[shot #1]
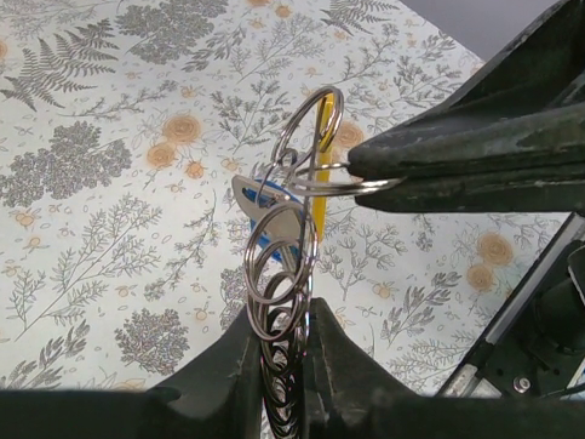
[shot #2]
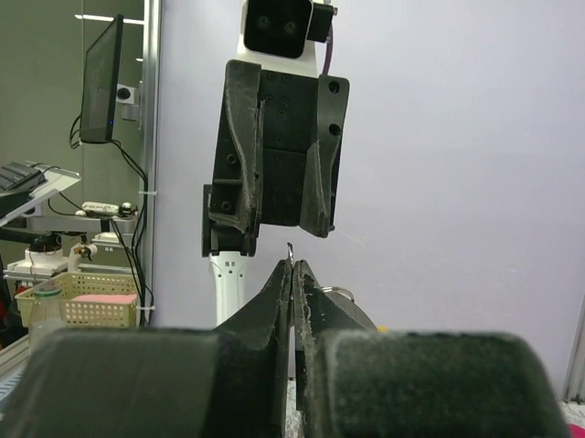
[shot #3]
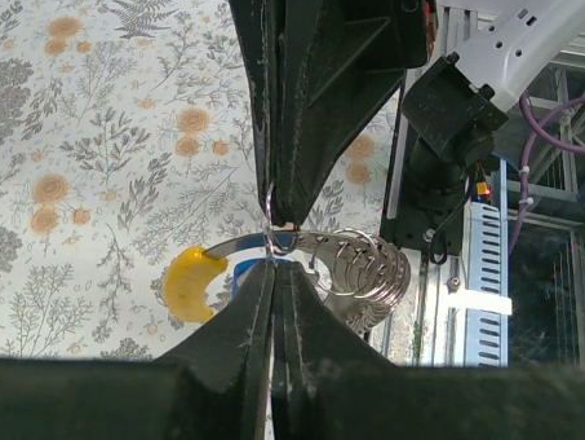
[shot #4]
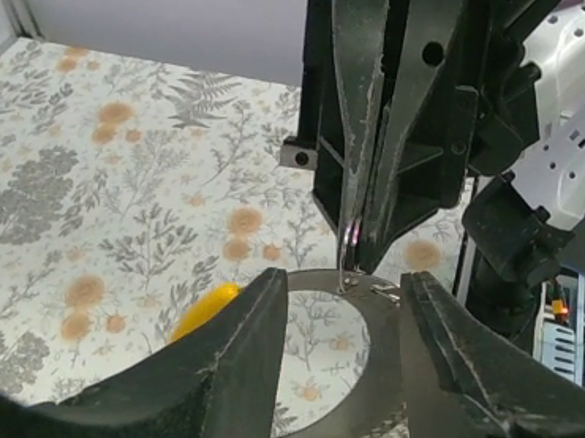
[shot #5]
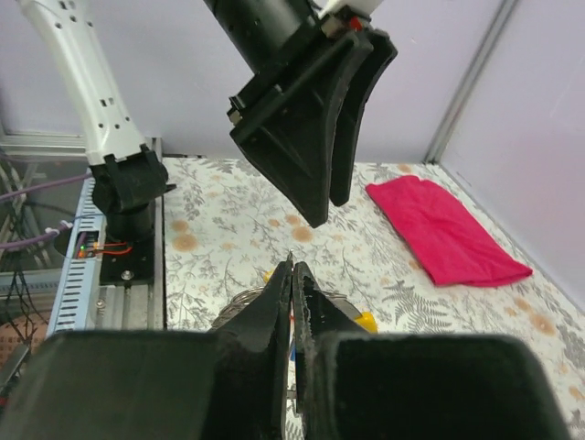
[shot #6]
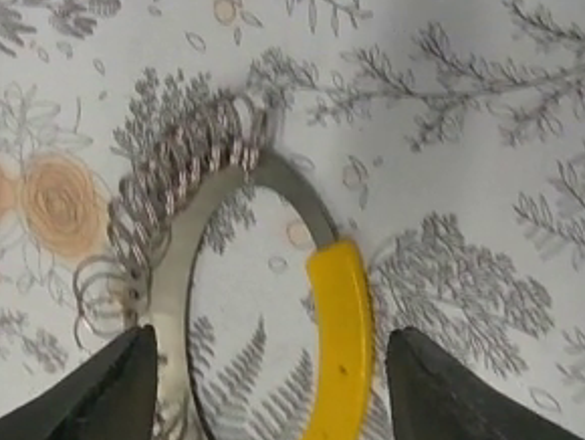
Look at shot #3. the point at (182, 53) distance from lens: 67.3 cm
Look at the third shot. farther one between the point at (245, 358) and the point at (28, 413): the point at (245, 358)
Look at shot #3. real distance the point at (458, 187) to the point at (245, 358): 50.4 cm
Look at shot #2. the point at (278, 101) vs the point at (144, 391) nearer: the point at (144, 391)
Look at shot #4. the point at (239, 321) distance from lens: 10.8 cm
